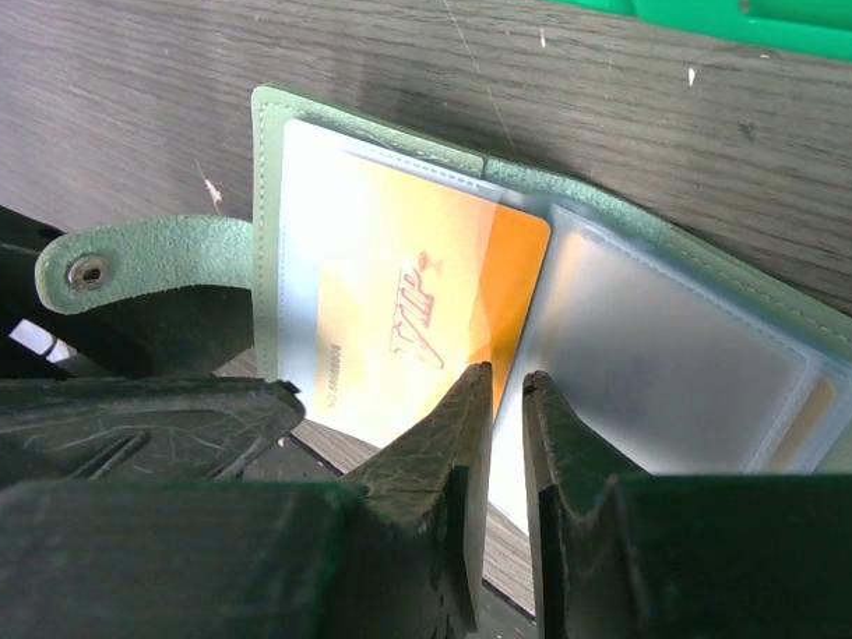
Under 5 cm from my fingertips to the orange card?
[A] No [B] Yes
B
